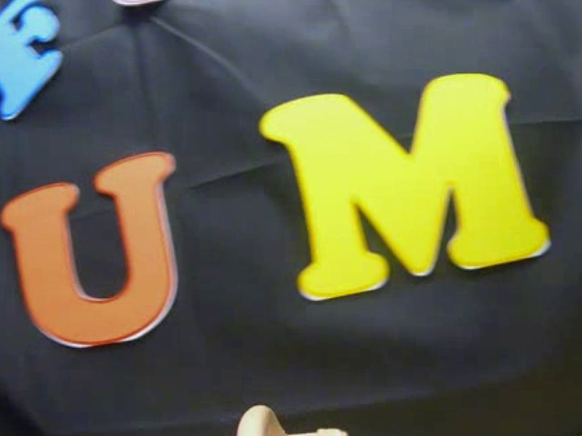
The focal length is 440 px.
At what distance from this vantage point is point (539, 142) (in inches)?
20.96

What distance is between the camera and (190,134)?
22.90 inches

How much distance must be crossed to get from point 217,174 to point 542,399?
604mm

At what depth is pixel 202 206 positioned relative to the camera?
0.56 metres

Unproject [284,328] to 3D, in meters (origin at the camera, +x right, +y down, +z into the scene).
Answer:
(-0.008, 0.163, 0.536)

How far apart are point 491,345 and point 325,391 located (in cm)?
24.3

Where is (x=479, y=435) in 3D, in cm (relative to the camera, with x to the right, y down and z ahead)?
(29.0, 34.6, 50.4)

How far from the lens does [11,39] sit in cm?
65.0

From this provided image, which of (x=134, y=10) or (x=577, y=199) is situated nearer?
(x=577, y=199)

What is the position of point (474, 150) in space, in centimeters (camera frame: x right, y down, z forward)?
(24.8, -11.4, 53.8)

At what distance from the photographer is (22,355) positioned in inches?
21.73

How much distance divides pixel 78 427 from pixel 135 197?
433 millimetres

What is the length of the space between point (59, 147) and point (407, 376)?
0.66 metres

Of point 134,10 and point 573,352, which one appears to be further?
point 134,10

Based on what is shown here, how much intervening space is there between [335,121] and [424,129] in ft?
0.40

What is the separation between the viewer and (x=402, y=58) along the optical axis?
1.855 ft

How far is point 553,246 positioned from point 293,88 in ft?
1.43

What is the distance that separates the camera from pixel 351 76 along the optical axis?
0.57 meters

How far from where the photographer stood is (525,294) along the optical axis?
1.690 feet

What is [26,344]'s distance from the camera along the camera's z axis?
0.56 meters
